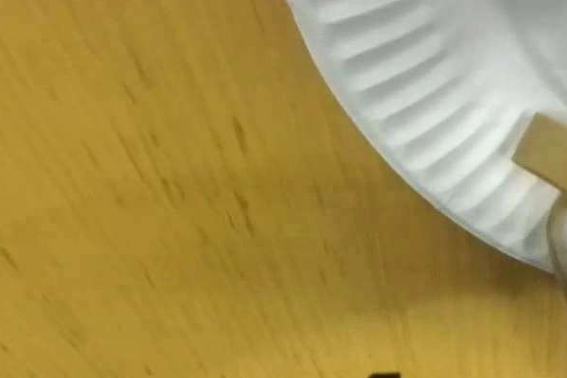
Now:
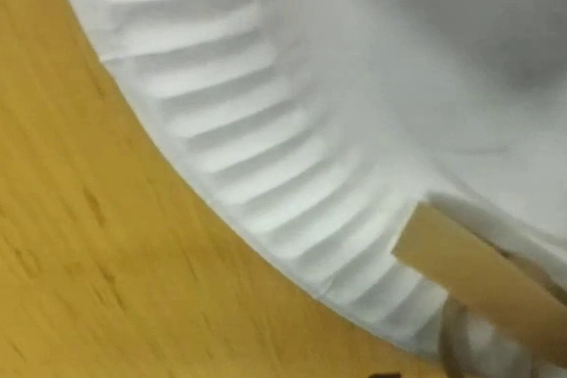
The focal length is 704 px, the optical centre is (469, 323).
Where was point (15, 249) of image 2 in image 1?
[163, 179]
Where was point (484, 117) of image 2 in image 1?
out of view
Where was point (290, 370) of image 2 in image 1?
[394, 290]
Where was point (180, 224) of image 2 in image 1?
[314, 148]
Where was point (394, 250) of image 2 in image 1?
[513, 157]
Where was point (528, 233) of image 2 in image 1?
out of view
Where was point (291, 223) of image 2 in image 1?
[422, 136]
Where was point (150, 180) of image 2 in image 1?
[292, 108]
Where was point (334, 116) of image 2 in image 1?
[467, 37]
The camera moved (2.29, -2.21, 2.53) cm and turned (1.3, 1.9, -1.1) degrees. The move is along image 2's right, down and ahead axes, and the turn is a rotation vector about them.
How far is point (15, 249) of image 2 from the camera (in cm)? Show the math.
Same point in image 1: (163, 179)
Lens distortion: small
Without the rotation = (163, 179) rotated by (-1.3, -1.9, 1.1) degrees = (139, 187)
Shift in x = 139 - 15 = 124 px
Pixels from centre = 139 - 469 = -330 px
Depth = (focal length * move right - pixels from centre * move ahead) / shift = (704 * 2.29 - (-330) * 2.53) / 124 = (1612.16 - (-834.9)) / 124 = 2447.06 / 124 = 19.7 cm
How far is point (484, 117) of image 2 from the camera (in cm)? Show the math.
Same point in image 1: out of view, so can't triangulate
Depth by eye ~ 14.5 cm
